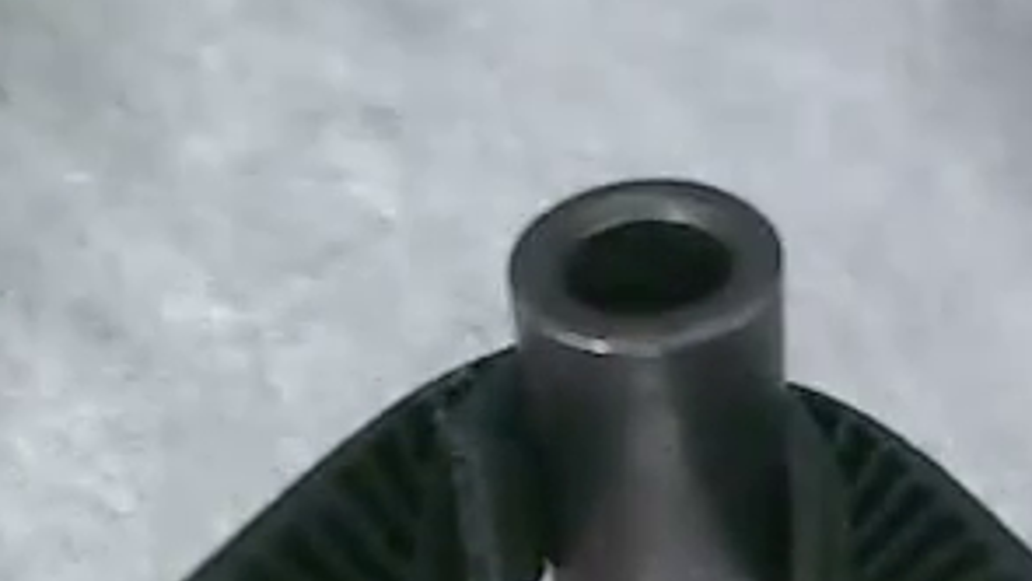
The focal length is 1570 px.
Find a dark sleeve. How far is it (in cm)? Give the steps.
Position in the image: (648, 439)
Endpoints: (541, 441), (786, 429)
Apparent size = sqrt((786 - 541)^2 + (441 - 429)^2) = 245 px
Physical size: about 1.9 cm
Depth = focal length * physical size / apparent size = 1570 * 1.9 / 245 = 12.2 cm
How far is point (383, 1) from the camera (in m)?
0.19
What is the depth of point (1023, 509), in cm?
22.4
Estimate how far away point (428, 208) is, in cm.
20.3
